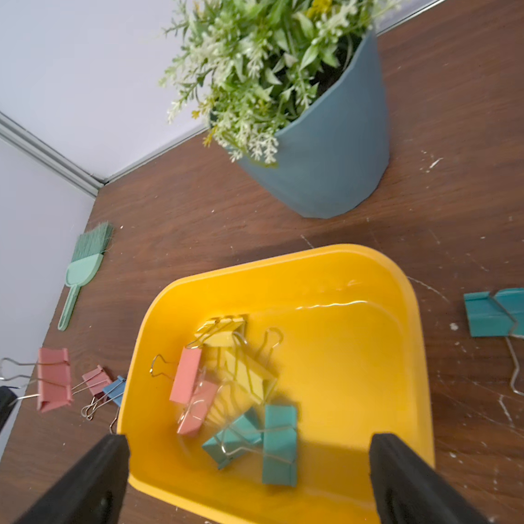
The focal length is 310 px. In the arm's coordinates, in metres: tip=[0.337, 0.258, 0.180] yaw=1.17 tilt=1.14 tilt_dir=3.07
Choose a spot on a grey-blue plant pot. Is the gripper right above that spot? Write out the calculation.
Grey-blue plant pot: pixel (333, 157)
Spot straight below the gripper: (378, 476)
Error right in the picture ≈ 0.033 m (measured parallel to the ground, though from here the point appears left of the landing spot)
Error up in the picture ≈ 0.183 m
Picture right, in the arm's axes = (cos(yaw), sin(yaw)) = (cos(1.17), sin(1.17)) = (0.390, 0.921)
Picture up, in the arm's axes = (-sin(yaw), cos(yaw)) = (-0.921, 0.390)
Move = error right × picture right + error up × picture up = 0.033 × (0.390, 0.921) + 0.183 × (-0.921, 0.390) = (-0.156, 0.102) m
Target = tip + move = (0.337, 0.258) + (-0.156, 0.102) = (0.181, 0.360) m
Length of the move = √((-0.156)² + 0.102²) = 0.186 m
Lined up (within 0.02 m)? 0.186 ≥ 0.02, so no
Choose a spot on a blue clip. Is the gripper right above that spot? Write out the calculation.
Blue clip: pixel (281, 415)
Spot straight below the gripper: (378, 476)
Error right in the picture ≈ -0.061 m
Error up in the picture ≈ 0.038 m
Picture right, in the arm's axes = (cos(yaw), sin(yaw)) = (cos(1.17), sin(1.17)) = (0.390, 0.921)
Picture up, in the arm's axes = (-sin(yaw), cos(yaw)) = (-0.921, 0.390)
Move = error right × picture right + error up × picture up = -0.061 × (0.390, 0.921) + 0.038 × (-0.921, 0.390) = (-0.059, -0.041) m
Target = tip + move = (0.337, 0.258) + (-0.059, -0.041) = (0.278, 0.217) m
Length of the move = √((-0.059)² + (-0.041)²) = 0.072 m
Lined up (within 0.02 m)? 0.072 ≥ 0.02, so no
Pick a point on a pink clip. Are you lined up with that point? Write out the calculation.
Pink clip: pixel (186, 373)
Spot straight below the gripper: (378, 476)
Error right in the picture ≈ -0.160 m
Error up in the picture ≈ 0.083 m
Picture right, in the arm's axes = (cos(yaw), sin(yaw)) = (cos(1.17), sin(1.17)) = (0.390, 0.921)
Picture up, in the arm's axes = (-sin(yaw), cos(yaw)) = (-0.921, 0.390)
Move = error right × picture right + error up × picture up = -0.160 × (0.390, 0.921) + 0.083 × (-0.921, 0.390) = (-0.139, -0.115) m
Target = tip + move = (0.337, 0.258) + (-0.139, -0.115) = (0.198, 0.143) m
Length of the move = √((-0.139)² + (-0.115)²) = 0.180 m
Lined up (within 0.02 m)? 0.180 ≥ 0.02, so no
